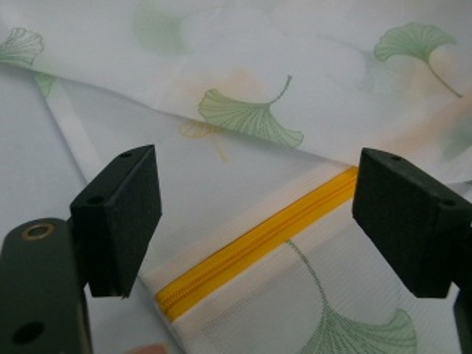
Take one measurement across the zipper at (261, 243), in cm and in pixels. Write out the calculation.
Real size ≈ 1.2 cm
Opposite edges: (252, 229), (267, 252)
Apparent size = sqrt((267 - 252)^2 + (252 - 229)^2) = 27 px
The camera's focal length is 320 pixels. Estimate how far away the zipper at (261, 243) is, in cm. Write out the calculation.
Distance from the camera = focal length * real size / apparent size = 320 * 1.2 / 27 = 14.2 cm
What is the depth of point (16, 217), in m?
0.137
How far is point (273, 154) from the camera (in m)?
0.161
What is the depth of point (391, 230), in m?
0.090
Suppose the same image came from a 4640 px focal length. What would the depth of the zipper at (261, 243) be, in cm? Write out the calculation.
Distance from the camera = focal length * real size / apparent size = 4640 * 1.2 / 27 = 206.2 cm
